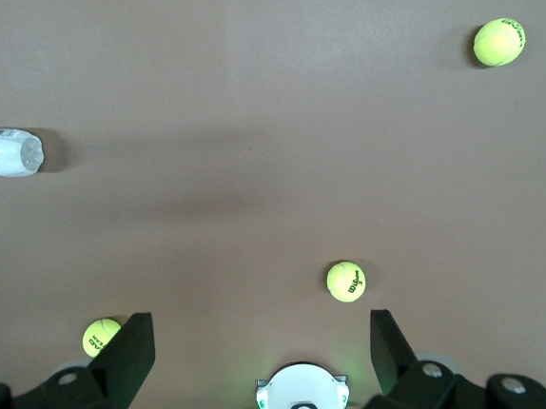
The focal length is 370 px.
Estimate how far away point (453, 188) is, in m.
0.647
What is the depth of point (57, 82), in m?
0.591
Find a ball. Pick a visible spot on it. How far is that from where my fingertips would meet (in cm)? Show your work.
Where the fingertips would meet: at (262, 316), depth: about 16.4 cm
Ball: at (500, 38), depth: about 53.0 cm
Forward = object depth - fingertip depth = 53.0 - 16.4 = 36.6 cm
Right of the fingertips: about 32.2 cm
Down from the fingertips: about -26.9 cm
Total distance = sqrt(forward^2 + right^2 + down^2) = sqrt(36.6^2 + 32.2^2 + (-26.9)^2) = 55.7 cm
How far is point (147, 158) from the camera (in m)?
0.628
